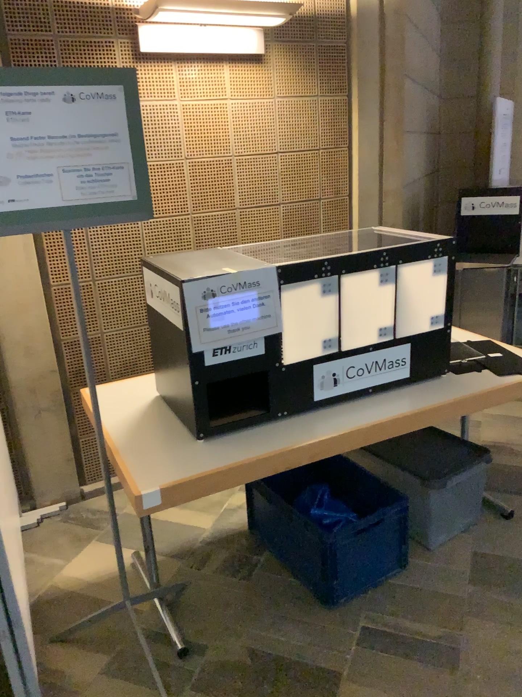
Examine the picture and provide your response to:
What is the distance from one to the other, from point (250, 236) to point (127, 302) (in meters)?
0.72

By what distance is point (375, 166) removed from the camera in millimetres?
3260

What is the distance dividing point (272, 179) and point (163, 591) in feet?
6.52

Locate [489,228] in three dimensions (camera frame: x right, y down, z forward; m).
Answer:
(1.71, -0.84, 4.32)

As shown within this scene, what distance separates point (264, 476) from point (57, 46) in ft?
6.24

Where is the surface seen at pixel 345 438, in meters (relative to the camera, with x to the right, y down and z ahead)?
(0.27, 0.31, 1.85)

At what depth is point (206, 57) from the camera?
104 inches

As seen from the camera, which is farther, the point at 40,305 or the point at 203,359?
the point at 40,305

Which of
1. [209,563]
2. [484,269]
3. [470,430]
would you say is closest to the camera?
[209,563]

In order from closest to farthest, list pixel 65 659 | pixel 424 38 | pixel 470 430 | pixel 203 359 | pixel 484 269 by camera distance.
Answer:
pixel 203 359, pixel 65 659, pixel 470 430, pixel 484 269, pixel 424 38

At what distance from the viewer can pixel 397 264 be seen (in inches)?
77.4

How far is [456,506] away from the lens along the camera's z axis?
2.44 metres

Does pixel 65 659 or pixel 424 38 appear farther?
pixel 424 38

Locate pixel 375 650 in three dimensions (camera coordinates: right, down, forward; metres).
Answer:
(0.38, 1.02, 1.90)

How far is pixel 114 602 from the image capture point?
85.4 inches

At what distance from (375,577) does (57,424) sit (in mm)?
1579

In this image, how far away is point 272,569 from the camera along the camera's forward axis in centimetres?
231

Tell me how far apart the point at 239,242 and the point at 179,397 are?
4.25 feet

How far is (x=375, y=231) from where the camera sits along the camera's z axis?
7.54ft

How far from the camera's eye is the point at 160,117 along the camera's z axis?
2605mm

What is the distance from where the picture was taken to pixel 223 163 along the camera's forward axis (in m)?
2.84

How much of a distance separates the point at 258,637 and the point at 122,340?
1.47 m

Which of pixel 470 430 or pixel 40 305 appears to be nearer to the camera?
pixel 40 305
